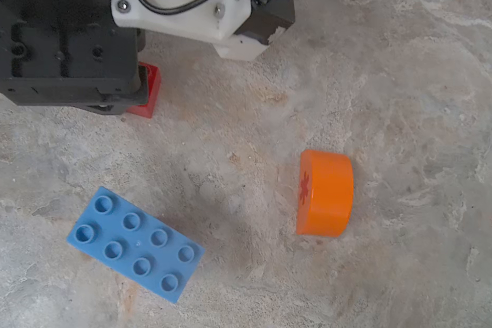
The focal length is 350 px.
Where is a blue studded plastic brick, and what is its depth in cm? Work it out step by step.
Pixel: (115, 232)
Edge pixels: (83, 213), (190, 277)
Apparent size = sqrt((190 - 83)^2 + (277 - 213)^2) = 125 px
Real size ≈ 6.4 cm
Distance from the camera = focal length * real size / apparent size = 350 * 6.4 / 125 = 17.9 cm
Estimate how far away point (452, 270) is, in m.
0.309
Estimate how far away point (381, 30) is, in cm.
33.1
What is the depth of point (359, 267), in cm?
29.3
